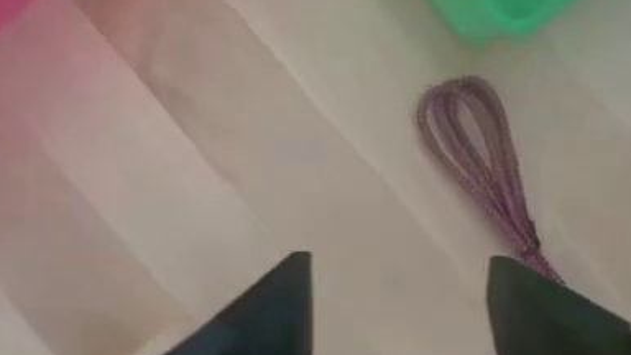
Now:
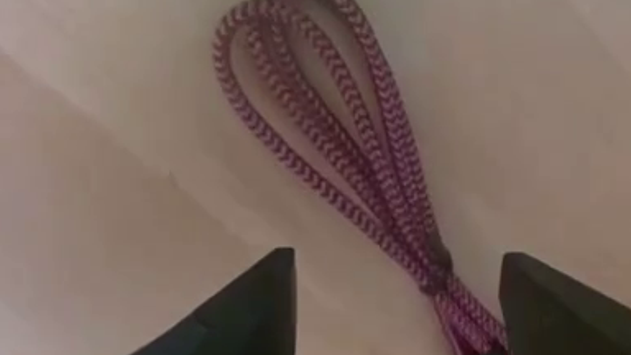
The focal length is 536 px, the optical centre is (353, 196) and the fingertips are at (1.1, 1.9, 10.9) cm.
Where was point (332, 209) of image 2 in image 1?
[473, 201]
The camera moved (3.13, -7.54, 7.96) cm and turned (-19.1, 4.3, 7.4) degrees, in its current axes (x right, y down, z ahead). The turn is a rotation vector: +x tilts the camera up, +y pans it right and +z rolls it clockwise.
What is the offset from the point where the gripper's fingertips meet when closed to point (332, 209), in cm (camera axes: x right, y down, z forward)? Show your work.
Same point in image 1: (473, 201)
Lens distortion: small
Without the rotation = (473, 201) rotated by (19.1, -4.3, -7.4) degrees = (425, 4)
Parallax in y = 4 - 209 = -205 px
Pixels from centre = 4 - 196 = -192 px
Depth = (focal length × move down - pixels from centre × move ahead) / parallax = (536 × (-7.54) - (-192) × 7.96) / (-205) = (-4041.44 - (-1528.32)) / (-205) = -2513.12 / (-205) = 12.3 cm
Right of the camera = (x - centre x) × depth / focal length = (332 - 353) × 12.3 / 536 = -0.5 cm
Down from the camera = (y - centre y) × depth / focal length = (209 - 196) × 12.3 / 536 = 0.3 cm
Offset = (right, down, depth) - fingertips = (-0.5, 0.3, 12.3) - (1.1, 1.9, 10.9) = (-1.6, -1.6, 1.4) cm
Would the fingertips close on that exact spot? no
